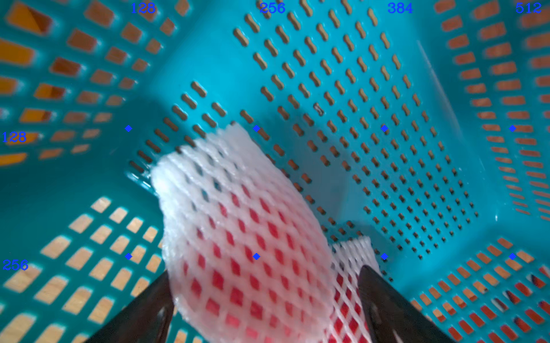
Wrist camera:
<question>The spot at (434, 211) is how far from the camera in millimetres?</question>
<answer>174</answer>
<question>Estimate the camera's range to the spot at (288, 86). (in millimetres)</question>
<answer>122</answer>
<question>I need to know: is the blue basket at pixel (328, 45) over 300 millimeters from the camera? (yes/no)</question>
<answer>No</answer>
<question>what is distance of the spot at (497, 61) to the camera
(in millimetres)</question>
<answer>106</answer>
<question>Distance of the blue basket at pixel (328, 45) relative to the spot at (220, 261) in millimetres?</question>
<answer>127</answer>
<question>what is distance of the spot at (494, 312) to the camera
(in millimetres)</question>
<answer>157</answer>
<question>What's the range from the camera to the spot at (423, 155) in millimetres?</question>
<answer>153</answer>
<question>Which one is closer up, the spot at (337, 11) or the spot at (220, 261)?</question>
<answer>spot at (220, 261)</answer>
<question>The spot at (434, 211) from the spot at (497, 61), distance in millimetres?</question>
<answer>117</answer>
